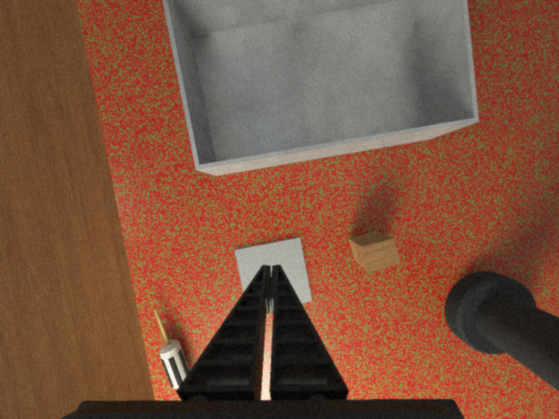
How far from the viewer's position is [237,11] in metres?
0.204

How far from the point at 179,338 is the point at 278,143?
0.838ft

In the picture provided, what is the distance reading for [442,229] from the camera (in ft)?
0.800

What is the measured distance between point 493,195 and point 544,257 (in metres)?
0.098

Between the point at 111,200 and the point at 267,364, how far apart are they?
1.065 m

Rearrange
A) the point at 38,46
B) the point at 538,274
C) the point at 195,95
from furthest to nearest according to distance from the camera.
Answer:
the point at 38,46 → the point at 538,274 → the point at 195,95

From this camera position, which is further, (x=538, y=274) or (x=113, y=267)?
(x=113, y=267)

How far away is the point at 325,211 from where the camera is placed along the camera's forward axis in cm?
24.1

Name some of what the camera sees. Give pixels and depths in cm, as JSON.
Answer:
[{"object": "screwdriver", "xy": [173, 357], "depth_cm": 23.2}, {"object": "bin", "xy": [318, 77], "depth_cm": 22.8}, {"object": "tile", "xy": [272, 256], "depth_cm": 24.2}, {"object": "block", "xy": [375, 250], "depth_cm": 20.5}]

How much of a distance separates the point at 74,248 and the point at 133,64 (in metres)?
1.147

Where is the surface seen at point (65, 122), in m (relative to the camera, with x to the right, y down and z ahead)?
(-0.953, -0.388, 0.940)

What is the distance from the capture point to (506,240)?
0.805 ft

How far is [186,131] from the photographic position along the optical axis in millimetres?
234

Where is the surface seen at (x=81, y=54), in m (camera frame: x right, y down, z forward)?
(-0.864, -0.677, 0.920)

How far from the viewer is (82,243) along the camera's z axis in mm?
980

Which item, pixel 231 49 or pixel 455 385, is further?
pixel 455 385

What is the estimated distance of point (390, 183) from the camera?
23.9cm

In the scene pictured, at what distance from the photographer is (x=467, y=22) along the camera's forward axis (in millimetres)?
172
